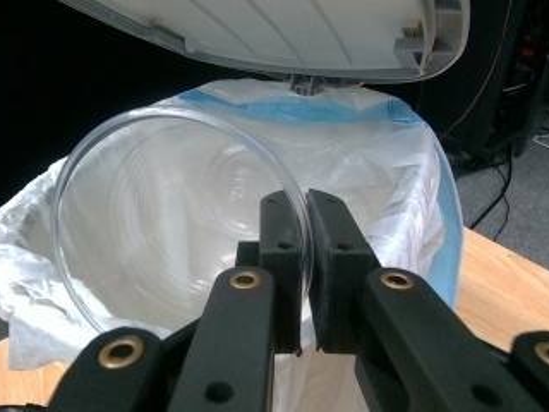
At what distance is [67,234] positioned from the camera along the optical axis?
0.149 m

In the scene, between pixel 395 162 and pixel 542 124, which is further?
pixel 542 124

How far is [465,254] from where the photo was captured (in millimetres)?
437

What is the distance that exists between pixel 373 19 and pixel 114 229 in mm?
137

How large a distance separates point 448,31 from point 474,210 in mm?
1410

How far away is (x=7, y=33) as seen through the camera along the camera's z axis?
0.904 metres

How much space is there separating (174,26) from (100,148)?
102 millimetres

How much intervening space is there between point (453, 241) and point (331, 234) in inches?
5.92

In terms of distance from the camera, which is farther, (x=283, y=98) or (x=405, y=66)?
(x=283, y=98)

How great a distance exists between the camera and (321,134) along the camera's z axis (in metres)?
0.224

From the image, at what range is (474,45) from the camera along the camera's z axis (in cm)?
124.9

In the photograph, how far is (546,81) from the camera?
4.207 feet

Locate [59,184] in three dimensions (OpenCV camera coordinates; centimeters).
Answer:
(-9.3, -0.9, 15.7)

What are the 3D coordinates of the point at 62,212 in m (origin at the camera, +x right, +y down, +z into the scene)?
(-0.089, 0.003, 0.153)

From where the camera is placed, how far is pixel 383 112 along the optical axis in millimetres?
211

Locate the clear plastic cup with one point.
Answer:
(174, 232)

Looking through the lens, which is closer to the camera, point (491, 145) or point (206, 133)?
point (206, 133)

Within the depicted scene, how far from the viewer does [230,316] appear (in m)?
0.062
